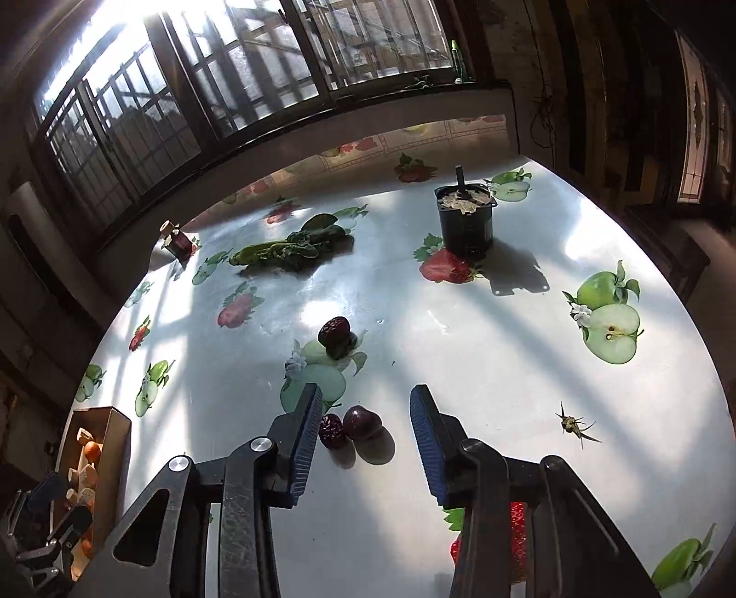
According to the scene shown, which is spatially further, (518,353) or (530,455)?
(518,353)

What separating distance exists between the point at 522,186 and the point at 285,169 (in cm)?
43.6

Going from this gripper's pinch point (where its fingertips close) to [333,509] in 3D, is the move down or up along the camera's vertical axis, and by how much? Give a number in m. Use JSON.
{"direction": "down", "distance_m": 0.093}

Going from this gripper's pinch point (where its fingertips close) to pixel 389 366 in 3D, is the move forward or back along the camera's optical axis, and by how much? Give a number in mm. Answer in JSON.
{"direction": "forward", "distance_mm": 92}

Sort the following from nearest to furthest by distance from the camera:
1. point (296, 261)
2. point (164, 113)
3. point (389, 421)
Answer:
point (389, 421)
point (296, 261)
point (164, 113)

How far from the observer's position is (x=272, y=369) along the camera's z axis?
25.4 cm

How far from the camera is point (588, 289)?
0.196m

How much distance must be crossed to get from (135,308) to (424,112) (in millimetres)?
1148

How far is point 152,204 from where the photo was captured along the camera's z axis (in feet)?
3.608

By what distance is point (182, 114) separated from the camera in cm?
90.4

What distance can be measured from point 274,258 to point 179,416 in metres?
0.242

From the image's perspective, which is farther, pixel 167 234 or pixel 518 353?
pixel 167 234

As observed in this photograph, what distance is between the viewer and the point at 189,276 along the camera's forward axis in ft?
1.531

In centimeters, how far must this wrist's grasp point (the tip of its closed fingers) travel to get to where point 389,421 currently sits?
7.4

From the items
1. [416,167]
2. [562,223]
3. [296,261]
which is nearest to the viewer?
[562,223]

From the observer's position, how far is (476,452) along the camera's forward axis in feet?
0.237

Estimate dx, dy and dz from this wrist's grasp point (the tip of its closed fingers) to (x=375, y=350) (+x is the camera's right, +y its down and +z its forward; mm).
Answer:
(9, -9, 106)

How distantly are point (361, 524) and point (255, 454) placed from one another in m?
0.124

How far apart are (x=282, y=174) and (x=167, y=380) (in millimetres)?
437

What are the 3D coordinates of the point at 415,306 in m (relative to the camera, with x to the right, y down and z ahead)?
(0.047, -0.011, 0.254)

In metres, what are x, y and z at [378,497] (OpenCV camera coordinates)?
(0.010, 0.117, 0.157)

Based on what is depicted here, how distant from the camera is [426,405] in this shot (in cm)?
10.0

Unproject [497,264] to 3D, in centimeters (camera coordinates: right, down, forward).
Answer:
(13.5, -5.3, 25.7)

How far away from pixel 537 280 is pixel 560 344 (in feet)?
0.244

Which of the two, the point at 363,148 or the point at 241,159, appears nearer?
the point at 363,148

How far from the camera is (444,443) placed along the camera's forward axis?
0.079m

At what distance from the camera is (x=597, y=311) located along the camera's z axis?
181 millimetres
